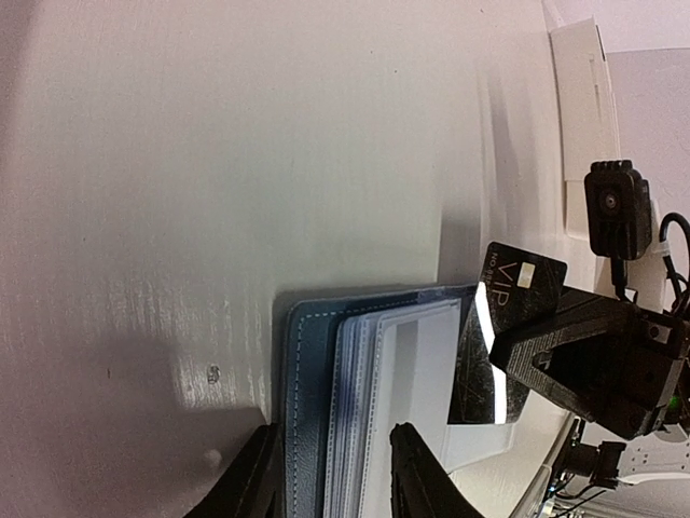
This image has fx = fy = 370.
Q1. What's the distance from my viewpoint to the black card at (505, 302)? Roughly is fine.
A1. 152 mm.

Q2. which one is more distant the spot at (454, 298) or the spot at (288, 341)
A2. The spot at (454, 298).

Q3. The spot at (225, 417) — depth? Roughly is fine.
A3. 88 mm.

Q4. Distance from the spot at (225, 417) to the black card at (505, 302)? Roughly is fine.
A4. 125 mm.

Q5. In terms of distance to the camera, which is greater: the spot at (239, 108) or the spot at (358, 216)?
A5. The spot at (358, 216).

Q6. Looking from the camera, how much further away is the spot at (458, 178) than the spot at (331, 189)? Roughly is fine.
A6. 54 mm.

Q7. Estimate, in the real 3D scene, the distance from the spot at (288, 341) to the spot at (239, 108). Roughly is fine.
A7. 63 mm.

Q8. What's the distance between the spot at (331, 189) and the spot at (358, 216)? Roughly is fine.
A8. 14 mm.

